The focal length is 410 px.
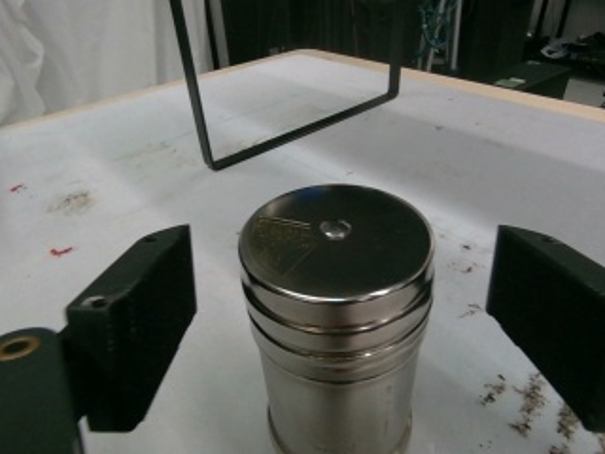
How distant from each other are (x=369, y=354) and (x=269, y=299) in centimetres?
2.2

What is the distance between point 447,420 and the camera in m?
0.131

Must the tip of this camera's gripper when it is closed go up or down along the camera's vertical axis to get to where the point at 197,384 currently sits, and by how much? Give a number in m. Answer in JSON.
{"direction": "down", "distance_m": 0.051}

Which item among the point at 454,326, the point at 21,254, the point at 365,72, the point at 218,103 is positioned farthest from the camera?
the point at 365,72

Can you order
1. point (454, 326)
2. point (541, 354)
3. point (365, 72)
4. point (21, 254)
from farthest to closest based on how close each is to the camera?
point (365, 72) → point (21, 254) → point (454, 326) → point (541, 354)

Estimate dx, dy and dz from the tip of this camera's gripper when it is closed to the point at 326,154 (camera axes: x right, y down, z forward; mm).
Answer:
(8, -58, 180)

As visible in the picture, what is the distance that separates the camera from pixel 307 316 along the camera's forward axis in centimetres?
7.3

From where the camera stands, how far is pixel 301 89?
41.4cm

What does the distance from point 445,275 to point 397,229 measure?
0.113 metres

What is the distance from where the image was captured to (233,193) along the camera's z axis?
253mm

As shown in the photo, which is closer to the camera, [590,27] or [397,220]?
[397,220]

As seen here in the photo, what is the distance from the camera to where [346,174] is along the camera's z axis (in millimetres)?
265

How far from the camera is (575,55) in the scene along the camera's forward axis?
2449 millimetres

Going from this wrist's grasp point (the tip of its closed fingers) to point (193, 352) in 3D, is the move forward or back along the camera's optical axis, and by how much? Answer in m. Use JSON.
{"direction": "forward", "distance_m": 0.047}

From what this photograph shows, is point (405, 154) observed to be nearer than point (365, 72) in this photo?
Yes

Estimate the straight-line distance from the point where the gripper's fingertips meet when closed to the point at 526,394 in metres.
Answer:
0.086

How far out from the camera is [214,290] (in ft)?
0.609

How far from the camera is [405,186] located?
0.250 m

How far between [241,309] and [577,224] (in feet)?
0.576

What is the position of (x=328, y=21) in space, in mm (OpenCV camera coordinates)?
(78, -626, 1245)

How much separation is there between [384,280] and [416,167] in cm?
21.1

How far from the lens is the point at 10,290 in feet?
0.637

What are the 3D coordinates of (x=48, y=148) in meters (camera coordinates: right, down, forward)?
(-0.204, -0.063, 0.328)

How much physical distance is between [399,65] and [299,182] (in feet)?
0.596

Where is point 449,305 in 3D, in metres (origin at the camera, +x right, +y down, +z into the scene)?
(0.061, 0.033, 0.171)

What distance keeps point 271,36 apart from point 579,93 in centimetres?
174.2

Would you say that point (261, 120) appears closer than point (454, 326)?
No
